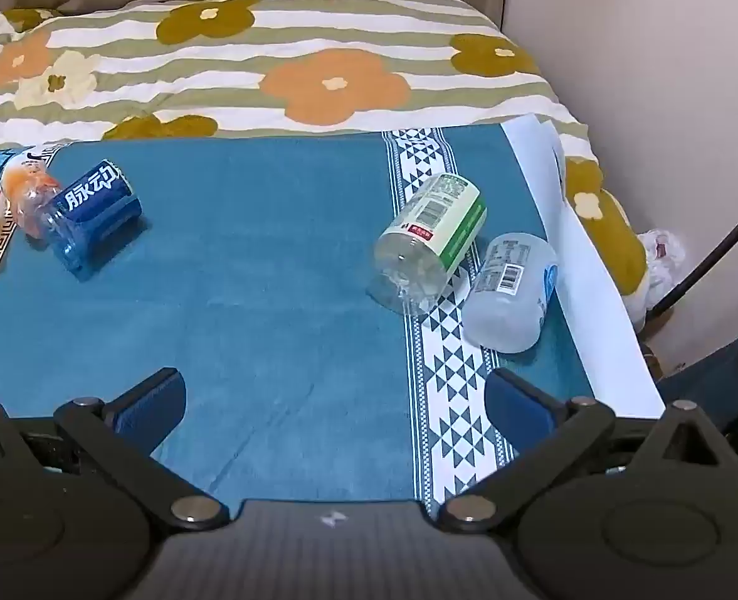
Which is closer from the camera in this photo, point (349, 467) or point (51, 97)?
point (349, 467)

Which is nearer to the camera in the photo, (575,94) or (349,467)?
(349,467)

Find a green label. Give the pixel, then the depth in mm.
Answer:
[431,240], 329 mm

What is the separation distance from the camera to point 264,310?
35.8 centimetres

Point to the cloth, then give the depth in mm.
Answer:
[262, 283], 372 mm

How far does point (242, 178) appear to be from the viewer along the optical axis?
0.44m

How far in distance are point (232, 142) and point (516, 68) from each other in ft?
2.39

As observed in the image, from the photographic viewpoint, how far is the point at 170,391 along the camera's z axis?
0.11 metres

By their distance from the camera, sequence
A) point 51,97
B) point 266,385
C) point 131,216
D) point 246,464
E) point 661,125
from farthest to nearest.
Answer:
point 51,97 → point 661,125 → point 131,216 → point 266,385 → point 246,464

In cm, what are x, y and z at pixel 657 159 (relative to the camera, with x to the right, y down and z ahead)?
(58.1, -26.5, 77.2)

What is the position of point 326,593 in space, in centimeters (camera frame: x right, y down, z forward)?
(-0.4, 3.4, 4.6)

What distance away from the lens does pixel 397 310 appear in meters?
0.36

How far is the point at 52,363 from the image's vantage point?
311 mm

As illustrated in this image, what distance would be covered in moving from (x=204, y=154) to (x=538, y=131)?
370 mm

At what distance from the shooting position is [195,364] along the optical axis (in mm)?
327

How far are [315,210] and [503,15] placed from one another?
1300 mm

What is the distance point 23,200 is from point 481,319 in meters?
0.41

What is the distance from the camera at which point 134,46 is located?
92.4cm

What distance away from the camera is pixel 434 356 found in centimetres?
34.7

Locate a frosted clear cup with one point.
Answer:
(510,293)
